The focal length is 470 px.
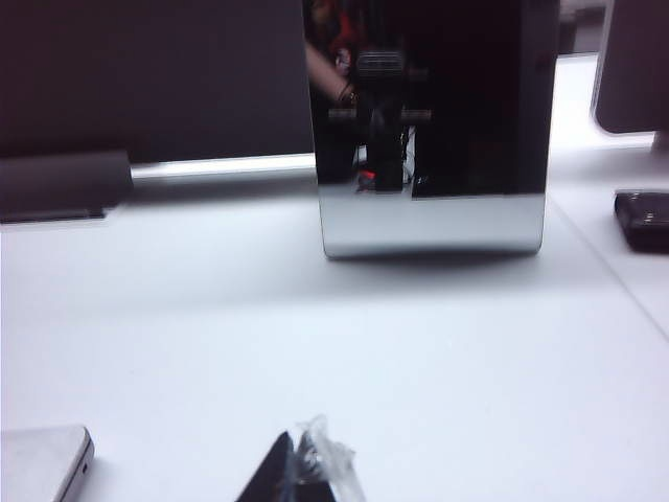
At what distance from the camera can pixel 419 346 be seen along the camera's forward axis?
13.26 inches

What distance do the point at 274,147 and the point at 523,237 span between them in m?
0.374

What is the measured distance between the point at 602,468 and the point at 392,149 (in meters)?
0.270

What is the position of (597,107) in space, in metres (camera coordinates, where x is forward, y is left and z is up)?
(0.638, -0.343, 0.190)

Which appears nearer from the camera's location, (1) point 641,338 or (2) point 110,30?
(1) point 641,338

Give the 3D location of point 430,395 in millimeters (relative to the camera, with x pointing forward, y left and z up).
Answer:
(297, -56, -91)

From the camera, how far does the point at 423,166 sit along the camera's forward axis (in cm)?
41.1

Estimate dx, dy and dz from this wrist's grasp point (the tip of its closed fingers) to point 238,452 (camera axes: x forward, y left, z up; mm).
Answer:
(176, 49, -78)

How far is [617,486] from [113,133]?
26.77 inches

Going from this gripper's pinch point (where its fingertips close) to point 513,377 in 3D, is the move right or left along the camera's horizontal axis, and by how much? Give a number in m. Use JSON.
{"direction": "right", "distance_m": 0.120}

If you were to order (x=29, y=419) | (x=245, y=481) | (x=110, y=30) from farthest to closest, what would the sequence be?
(x=110, y=30) > (x=29, y=419) > (x=245, y=481)

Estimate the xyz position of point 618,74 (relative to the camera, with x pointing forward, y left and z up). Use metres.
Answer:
(0.616, -0.359, 0.226)

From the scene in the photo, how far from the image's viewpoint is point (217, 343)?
35.7 centimetres

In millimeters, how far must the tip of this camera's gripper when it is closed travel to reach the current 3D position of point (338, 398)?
212

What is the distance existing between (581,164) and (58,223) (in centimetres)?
65.8

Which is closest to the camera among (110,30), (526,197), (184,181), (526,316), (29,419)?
(29,419)

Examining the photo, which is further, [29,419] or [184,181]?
[184,181]

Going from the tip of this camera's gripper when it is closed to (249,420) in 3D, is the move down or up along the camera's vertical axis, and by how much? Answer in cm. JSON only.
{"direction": "down", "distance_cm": 6.7}

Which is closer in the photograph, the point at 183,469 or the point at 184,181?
the point at 183,469

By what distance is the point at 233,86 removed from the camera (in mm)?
627

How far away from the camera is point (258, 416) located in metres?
0.293

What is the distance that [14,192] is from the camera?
26.04 inches

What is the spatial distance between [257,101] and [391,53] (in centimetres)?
30.5

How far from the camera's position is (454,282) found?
0.404 metres

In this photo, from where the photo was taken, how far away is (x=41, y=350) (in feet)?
1.200

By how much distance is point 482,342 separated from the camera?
13.24 inches

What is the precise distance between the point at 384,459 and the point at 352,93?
27.4cm
